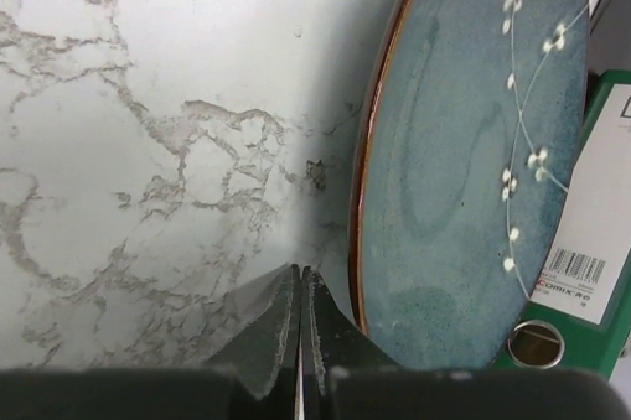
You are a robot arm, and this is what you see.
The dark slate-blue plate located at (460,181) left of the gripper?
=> No.
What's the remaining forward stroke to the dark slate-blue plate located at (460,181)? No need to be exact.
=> 0.07 meters.
